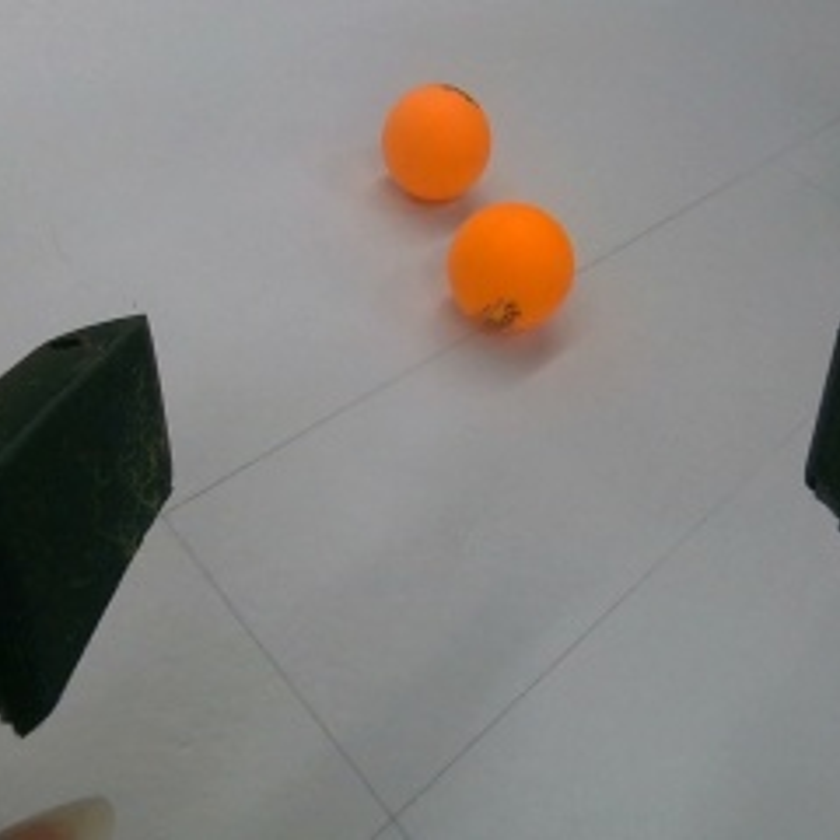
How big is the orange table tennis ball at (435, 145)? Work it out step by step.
True size ≈ 3.8 cm
Edge pixels: (435, 85), (435, 197)
Size in pixels = 197 - 85 = 112 px
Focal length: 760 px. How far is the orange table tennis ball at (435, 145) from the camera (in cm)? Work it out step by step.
Distance = focal length · true size / size in pixels = 760 · 3.8 / 112 = 25.8 cm
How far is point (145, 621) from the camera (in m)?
0.176
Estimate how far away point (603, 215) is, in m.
0.300
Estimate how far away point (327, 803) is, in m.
0.159
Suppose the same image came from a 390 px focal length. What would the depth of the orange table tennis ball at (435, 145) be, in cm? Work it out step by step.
Distance = focal length · true size / size in pixels = 390 · 3.8 / 112 = 13.2 cm
